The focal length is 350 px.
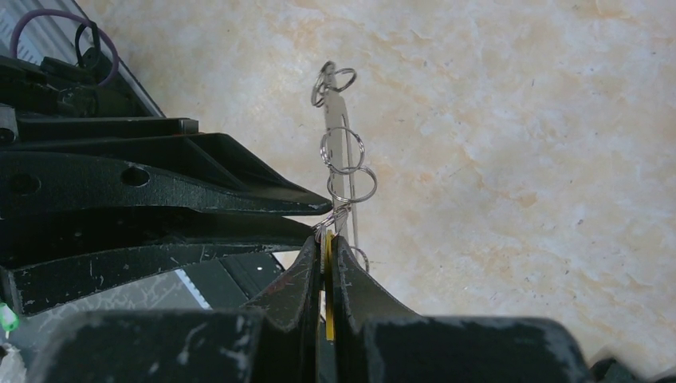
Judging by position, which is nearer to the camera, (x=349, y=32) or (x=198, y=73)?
(x=349, y=32)

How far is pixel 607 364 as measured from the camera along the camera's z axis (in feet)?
1.183

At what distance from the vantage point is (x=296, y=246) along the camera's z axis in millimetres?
166

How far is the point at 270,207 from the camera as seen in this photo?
0.152 metres

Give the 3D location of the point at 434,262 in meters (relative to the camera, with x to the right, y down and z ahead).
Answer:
(0.113, 0.081, 0.403)

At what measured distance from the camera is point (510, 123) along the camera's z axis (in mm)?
374

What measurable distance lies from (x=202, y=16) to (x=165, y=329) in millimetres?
508

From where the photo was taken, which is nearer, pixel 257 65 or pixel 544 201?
pixel 544 201

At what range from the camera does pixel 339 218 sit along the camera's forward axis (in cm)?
16.3

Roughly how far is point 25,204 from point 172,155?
0.056 m

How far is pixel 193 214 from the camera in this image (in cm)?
17.0

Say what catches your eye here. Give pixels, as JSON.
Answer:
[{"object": "keyring", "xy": [341, 144]}, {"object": "tag", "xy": [327, 258]}]

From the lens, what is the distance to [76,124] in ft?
0.473

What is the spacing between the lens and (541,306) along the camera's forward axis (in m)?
0.381

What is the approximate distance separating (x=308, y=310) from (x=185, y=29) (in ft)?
1.614

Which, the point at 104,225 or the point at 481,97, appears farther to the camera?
the point at 481,97

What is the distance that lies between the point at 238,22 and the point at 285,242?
376 mm

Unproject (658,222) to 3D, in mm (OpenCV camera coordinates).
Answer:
(330, 29, 350)
